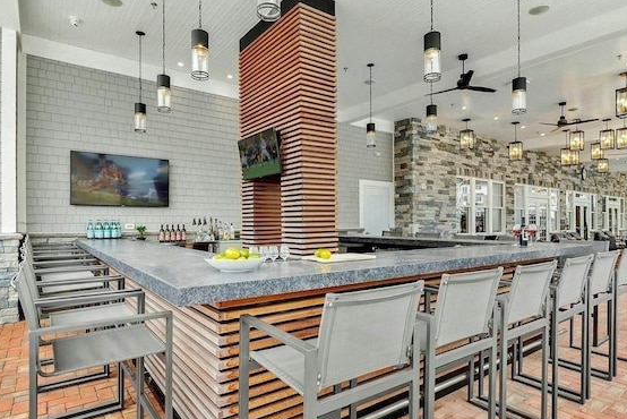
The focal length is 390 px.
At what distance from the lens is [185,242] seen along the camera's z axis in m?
6.46

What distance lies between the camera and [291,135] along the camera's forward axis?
4558 mm

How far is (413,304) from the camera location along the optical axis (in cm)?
153

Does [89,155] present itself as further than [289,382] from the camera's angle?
Yes

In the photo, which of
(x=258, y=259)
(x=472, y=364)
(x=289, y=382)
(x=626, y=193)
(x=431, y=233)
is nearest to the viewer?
(x=289, y=382)

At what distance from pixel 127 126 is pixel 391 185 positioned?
21.2 feet

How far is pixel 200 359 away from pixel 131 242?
130 inches

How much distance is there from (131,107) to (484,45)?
5.70 metres

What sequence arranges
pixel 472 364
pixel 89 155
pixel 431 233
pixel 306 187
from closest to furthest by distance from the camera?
1. pixel 472 364
2. pixel 306 187
3. pixel 89 155
4. pixel 431 233

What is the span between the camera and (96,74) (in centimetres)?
616

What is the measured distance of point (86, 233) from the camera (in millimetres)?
5912

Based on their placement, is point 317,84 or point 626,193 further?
point 626,193

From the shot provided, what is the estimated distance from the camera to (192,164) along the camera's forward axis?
23.2 ft

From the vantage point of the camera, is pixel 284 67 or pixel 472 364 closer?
pixel 472 364

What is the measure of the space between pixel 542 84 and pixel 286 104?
221 inches

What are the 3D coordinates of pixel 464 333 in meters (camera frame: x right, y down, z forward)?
(0.74, 0.61, 1.90)

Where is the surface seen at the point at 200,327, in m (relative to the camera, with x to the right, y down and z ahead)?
(-0.57, 0.60, 1.95)

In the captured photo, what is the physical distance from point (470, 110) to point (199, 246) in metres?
6.90

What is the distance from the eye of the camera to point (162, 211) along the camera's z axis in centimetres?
669

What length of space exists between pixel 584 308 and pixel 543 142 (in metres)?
11.6

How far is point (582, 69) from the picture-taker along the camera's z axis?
675cm

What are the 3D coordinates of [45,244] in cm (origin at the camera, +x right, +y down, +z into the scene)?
(-390, 51, 565)

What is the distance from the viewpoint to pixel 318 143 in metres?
4.51
